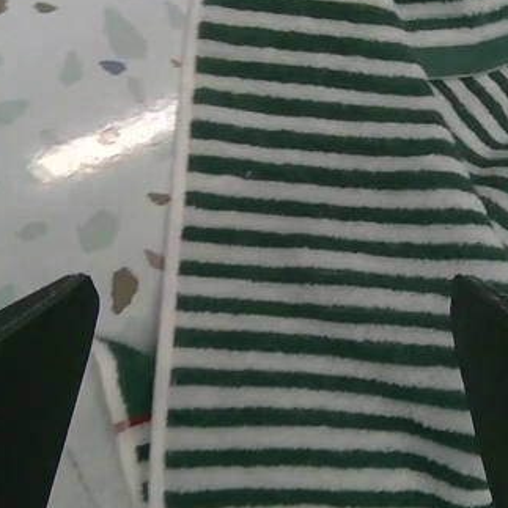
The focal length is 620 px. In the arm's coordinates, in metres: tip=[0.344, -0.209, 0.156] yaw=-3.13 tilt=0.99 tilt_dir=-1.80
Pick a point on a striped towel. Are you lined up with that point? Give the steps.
Striped towel: pixel (449, 54)
Spot straight below the gripper: (175, 271)
Offset right in the image: about 0.145 m
Offset up in the image: about 0.118 m
Image right, in the arm's axes = (cos(yaw), sin(yaw)) = (cos(-3.13), sin(-3.13)) = (-1.000, -0.012)
Image up, in the arm's axes = (-sin(yaw), cos(yaw)) = (0.012, -1.000)
Move = offset right * image right + offset up * image up = 0.145 * (-1.000, -0.012) + 0.118 * (0.012, -1.000) = (-0.144, -0.120) m
Goal = tip + move = (0.344, -0.209) + (-0.144, -0.120) = (0.200, -0.329) m
Distance to move = sqrt((-0.144)^2 + (-0.120)^2) = 0.187 m
Lined up (within 0.02 m)? 0.187 >= 0.02, so no
